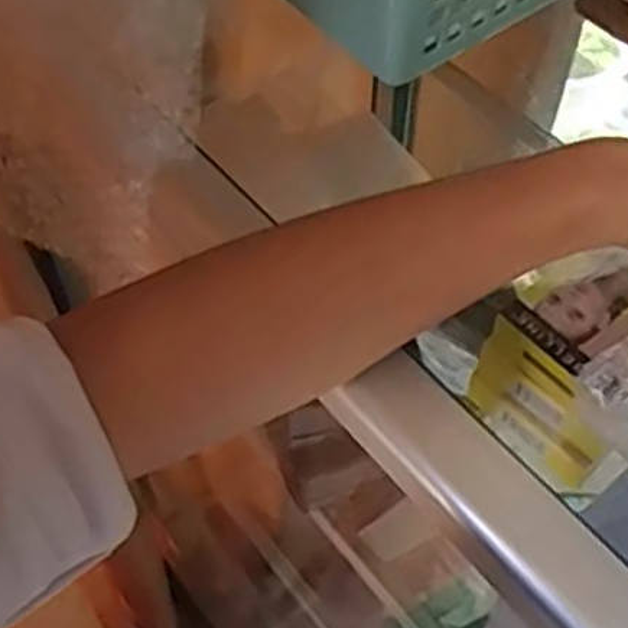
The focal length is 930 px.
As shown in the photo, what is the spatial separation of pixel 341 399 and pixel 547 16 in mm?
527

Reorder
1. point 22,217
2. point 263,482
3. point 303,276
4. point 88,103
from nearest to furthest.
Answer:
point 303,276
point 88,103
point 22,217
point 263,482

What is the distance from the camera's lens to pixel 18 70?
442 millimetres

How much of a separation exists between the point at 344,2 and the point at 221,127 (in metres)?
0.368

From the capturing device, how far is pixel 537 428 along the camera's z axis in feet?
1.853

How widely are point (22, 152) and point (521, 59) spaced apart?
0.479m

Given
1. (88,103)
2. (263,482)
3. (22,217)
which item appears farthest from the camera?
(263,482)

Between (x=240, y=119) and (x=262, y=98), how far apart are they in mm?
24

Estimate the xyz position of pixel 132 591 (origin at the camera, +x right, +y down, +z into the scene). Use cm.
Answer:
(-21.4, 32.1, 112.6)

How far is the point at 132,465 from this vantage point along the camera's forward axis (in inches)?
12.86

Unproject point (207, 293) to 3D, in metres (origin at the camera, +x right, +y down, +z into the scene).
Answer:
(-0.037, -0.007, 0.319)

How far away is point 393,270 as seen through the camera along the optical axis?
318 mm

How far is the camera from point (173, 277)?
327mm

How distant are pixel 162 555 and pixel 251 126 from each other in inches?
22.95

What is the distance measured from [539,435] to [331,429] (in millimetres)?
149

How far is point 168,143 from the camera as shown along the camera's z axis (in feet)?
1.334

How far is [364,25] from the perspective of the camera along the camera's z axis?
403mm

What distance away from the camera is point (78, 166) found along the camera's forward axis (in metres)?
0.434

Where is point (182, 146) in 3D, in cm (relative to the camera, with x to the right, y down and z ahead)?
(-5.9, -7.4, 40.8)

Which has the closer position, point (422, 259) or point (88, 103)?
point (422, 259)

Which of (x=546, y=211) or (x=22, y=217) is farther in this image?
(x=22, y=217)

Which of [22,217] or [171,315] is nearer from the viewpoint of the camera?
[171,315]

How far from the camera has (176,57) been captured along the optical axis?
0.399m
